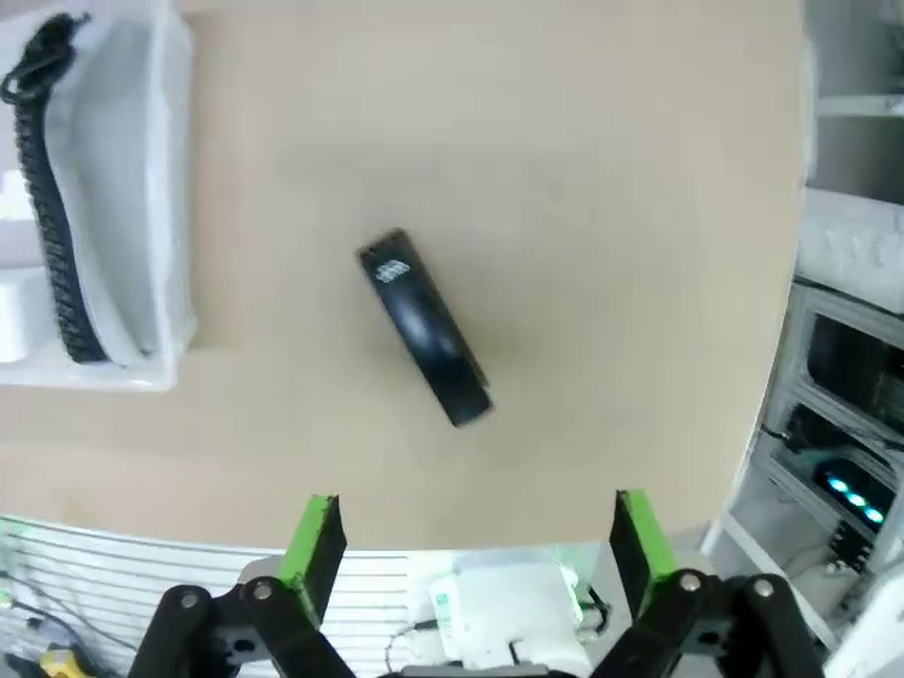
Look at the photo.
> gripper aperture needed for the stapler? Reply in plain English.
I'd put it at 3.0 centimeters.
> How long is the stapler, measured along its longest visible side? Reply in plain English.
11.4 centimeters.
